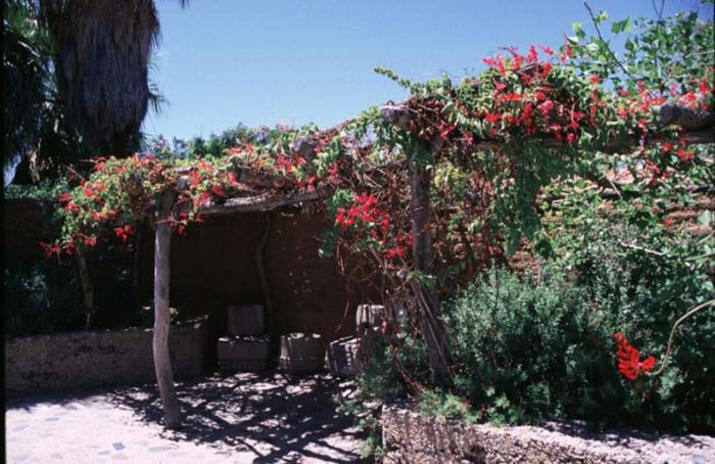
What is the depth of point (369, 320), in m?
6.957
